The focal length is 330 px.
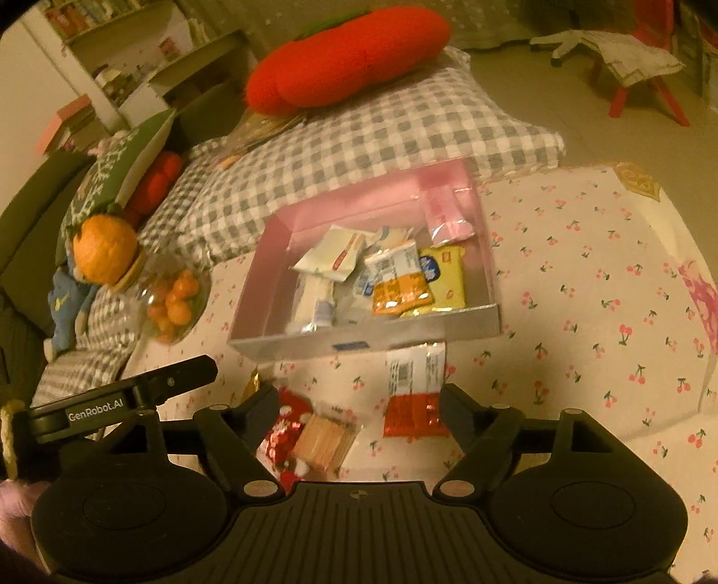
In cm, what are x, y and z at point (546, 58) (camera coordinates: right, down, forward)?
(93.3, -125.9, 112.3)

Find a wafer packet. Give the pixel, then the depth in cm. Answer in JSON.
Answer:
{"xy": [324, 440], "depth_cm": 23.9}

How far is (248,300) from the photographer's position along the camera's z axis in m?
0.345

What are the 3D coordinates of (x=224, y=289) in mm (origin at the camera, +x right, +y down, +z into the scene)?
(-194, -30, 449)

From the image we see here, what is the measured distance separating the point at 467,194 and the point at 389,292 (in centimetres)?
16.7

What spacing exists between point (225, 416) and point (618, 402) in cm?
24.1

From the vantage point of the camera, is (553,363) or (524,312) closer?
(553,363)

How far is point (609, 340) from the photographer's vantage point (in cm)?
20.4

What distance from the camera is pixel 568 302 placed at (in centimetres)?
23.5

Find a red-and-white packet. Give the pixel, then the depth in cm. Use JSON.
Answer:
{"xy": [415, 386], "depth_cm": 24.5}

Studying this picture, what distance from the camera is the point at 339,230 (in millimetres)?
361

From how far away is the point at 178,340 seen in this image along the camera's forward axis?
0.437 meters

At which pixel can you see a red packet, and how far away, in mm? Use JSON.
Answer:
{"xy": [290, 424], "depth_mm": 254}

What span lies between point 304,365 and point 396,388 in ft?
0.335

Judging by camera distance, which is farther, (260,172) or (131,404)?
(260,172)

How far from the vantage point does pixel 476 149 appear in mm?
334

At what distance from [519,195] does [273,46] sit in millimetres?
1943

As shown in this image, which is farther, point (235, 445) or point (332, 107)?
point (332, 107)

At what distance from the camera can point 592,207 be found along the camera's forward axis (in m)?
0.270

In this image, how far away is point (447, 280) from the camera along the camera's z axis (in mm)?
270
